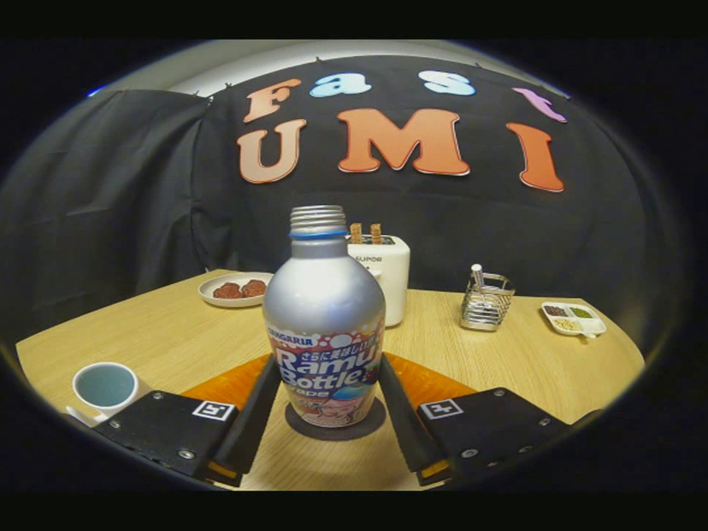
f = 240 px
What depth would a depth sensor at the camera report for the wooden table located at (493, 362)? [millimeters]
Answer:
284 mm
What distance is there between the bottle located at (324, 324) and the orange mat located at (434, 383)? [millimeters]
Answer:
68 mm
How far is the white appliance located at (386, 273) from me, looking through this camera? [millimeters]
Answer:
375 mm
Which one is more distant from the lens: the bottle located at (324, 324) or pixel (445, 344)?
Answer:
pixel (445, 344)
